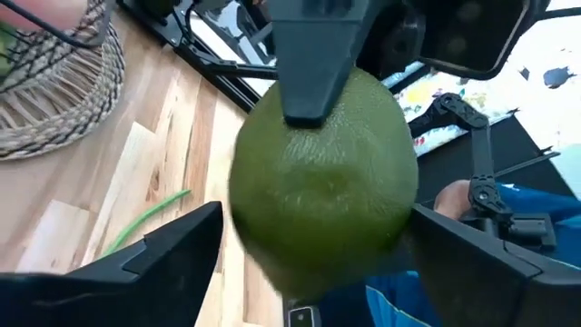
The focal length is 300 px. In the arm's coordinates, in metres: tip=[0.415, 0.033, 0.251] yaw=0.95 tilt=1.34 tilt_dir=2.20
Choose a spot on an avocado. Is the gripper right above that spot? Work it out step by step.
Avocado: at (322, 192)
Going straight down, the gripper lands at: (319, 217)
Offset right in the picture ≈ -0.023 m
Offset up in the picture ≈ -0.013 m (measured parallel to the ground, though from here the point appears above the landing spot)
Picture right, in the arm's axes = (cos(yaw), sin(yaw)) = (cos(0.95), sin(0.95)) = (0.582, 0.813)
Picture up, in the arm's axes = (-sin(yaw), cos(yaw)) = (-0.813, 0.582)
Move = offset right × picture right + offset up × picture up = -0.023 × (0.582, 0.813) + (-0.013) × (-0.813, 0.582) = (-0.003, -0.026) m
Goal = tip + move = (0.415, 0.033) + (-0.003, -0.026) = (0.412, 0.007) m
Distance to move = √((-0.003)² + (-0.026)²) = 0.026 m
Lined up (within 0.02 m)? 0.026 ≥ 0.02, so no
